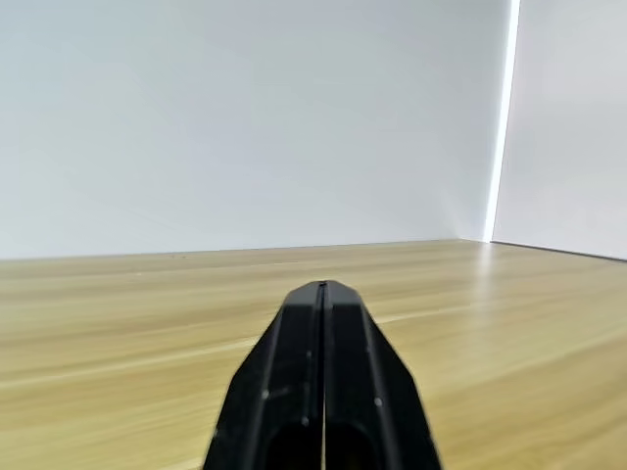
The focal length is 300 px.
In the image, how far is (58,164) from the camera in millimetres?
515

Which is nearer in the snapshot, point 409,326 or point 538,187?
point 409,326

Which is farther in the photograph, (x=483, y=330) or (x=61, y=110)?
(x=61, y=110)

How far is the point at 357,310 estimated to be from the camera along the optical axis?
0.245 ft

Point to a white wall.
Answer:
(245,118)

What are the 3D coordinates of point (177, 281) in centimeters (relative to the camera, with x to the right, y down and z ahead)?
(-19.9, 3.9, 42.5)

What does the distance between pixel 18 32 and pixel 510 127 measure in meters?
1.121

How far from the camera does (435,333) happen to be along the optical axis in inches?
11.58

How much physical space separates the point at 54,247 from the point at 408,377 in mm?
688

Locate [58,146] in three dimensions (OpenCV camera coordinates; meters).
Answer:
(-0.447, -0.187, 0.510)

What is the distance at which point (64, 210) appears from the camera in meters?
0.531

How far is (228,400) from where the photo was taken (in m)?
0.061

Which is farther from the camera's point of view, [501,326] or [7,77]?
[7,77]

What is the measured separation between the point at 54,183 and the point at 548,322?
763 mm

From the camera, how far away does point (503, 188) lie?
88.9 cm

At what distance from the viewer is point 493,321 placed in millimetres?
322

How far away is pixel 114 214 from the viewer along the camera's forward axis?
55.2 centimetres

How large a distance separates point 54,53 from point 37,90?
68mm
